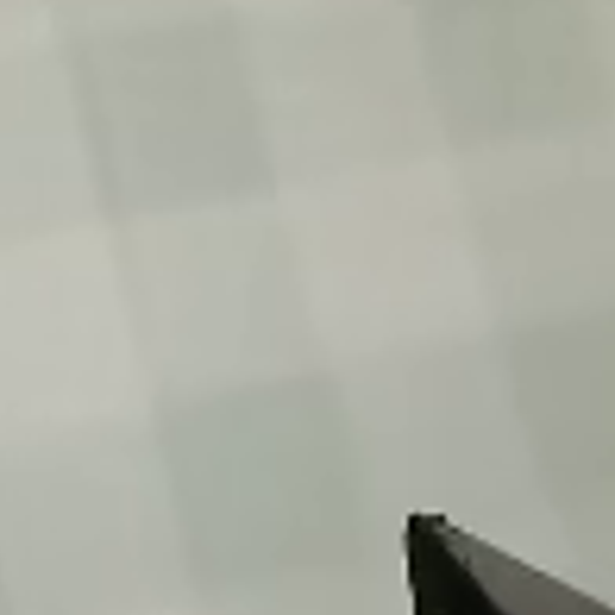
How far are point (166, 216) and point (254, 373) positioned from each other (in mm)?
38

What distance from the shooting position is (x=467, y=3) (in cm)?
34.0

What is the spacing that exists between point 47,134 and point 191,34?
3.8 cm

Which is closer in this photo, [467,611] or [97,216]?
[467,611]

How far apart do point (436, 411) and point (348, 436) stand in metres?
0.020

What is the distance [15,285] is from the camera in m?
0.313

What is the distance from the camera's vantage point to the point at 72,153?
0.318 meters

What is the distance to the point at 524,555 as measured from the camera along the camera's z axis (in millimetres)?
330

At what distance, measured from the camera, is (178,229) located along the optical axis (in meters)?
0.321

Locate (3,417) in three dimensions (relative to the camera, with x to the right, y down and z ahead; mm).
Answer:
(-63, 23, 309)

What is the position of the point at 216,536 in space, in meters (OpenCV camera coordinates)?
(-0.019, 0.048, 0.316)

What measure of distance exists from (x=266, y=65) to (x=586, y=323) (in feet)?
0.294

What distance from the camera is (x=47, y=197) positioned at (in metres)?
0.316

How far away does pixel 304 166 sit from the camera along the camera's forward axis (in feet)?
1.077

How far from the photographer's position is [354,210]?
1.083ft

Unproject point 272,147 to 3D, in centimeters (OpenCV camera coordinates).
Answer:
(-0.8, -3.5, 32.7)

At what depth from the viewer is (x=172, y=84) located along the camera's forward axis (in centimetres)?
32.3

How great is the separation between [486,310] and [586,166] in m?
0.040

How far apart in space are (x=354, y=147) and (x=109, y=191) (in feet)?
0.178
